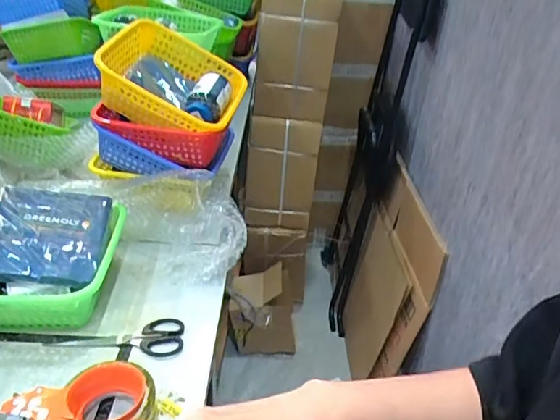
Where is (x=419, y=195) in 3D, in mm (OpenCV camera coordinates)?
(346, -35, 1252)

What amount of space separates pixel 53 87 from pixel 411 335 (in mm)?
1027

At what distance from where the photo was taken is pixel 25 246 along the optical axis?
65.9 cm

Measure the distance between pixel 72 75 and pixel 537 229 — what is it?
101.2cm

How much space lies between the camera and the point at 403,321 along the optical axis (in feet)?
4.109

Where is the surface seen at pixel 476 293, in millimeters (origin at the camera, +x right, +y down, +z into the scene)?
(369, 157, 949)

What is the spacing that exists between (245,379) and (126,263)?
0.689 metres

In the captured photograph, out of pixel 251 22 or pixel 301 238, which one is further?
pixel 301 238

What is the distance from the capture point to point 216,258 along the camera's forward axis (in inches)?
29.42

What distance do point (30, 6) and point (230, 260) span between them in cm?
79.6

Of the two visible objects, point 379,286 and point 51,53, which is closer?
point 51,53

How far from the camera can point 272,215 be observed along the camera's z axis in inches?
61.22

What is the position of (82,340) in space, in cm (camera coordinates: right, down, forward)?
(-25.5, 16.9, 66.0)

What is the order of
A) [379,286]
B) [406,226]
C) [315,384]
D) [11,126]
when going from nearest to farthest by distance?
[315,384] < [11,126] < [406,226] < [379,286]

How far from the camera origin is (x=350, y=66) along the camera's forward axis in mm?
1690

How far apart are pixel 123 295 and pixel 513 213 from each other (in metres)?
0.641

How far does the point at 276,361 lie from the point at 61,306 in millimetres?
975

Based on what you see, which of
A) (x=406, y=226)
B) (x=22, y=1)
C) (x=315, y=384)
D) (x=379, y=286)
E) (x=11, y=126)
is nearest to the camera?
(x=315, y=384)

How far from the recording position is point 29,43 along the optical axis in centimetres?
115.4

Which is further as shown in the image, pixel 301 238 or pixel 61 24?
pixel 301 238

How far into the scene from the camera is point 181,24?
3.711 ft

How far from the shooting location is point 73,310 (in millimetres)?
647

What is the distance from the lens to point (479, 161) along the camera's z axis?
1.004 meters
